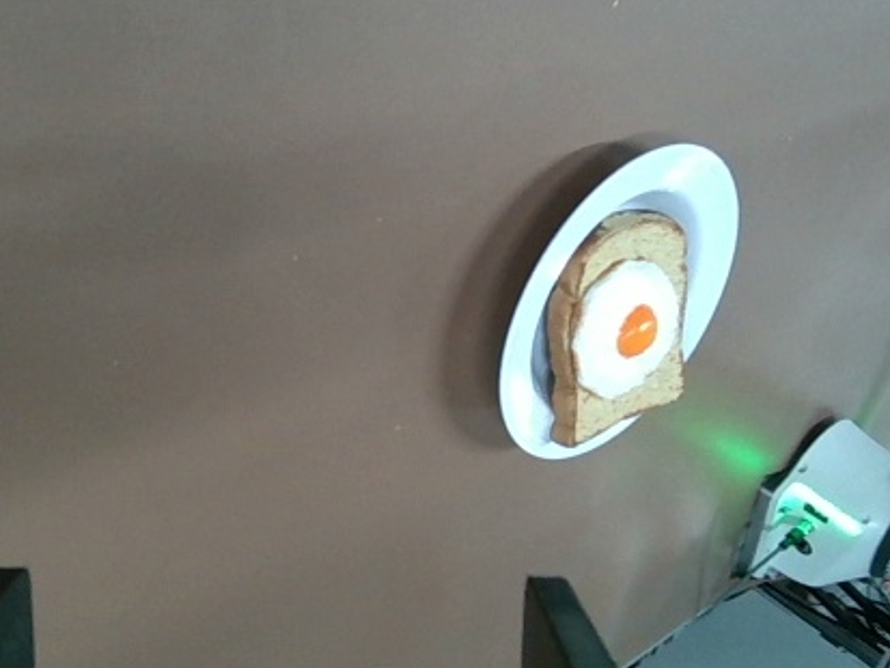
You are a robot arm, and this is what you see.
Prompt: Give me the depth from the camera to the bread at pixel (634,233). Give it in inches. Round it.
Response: The camera is 20 in from the bread at pixel (634,233).

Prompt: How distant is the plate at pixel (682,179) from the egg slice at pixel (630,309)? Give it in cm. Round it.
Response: About 9 cm apart.

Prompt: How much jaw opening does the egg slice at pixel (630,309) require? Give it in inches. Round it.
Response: Maybe 3 in.

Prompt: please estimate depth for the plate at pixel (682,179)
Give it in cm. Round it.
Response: Roughly 52 cm.

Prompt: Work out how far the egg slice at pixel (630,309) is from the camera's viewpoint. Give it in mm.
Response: It's about 519 mm away.

